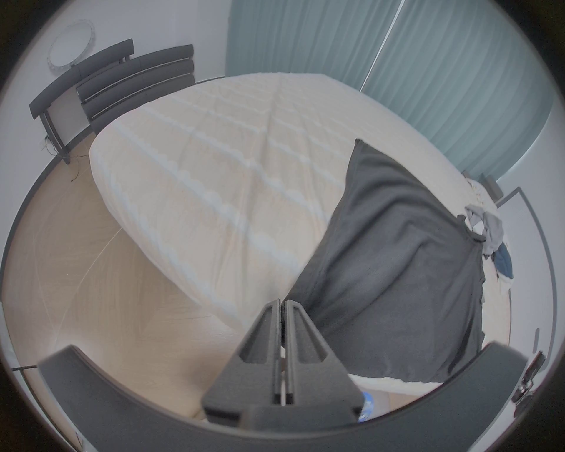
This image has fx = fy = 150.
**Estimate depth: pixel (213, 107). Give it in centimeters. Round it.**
About 26 centimeters.

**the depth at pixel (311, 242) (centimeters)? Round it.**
About 17 centimeters.

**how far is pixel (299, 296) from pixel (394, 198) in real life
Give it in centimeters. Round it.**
About 23 centimeters.

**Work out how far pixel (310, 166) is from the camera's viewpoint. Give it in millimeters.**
About 227 millimeters.

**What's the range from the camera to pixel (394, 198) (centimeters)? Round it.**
About 23 centimeters.

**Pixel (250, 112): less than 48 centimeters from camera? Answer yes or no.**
Yes.

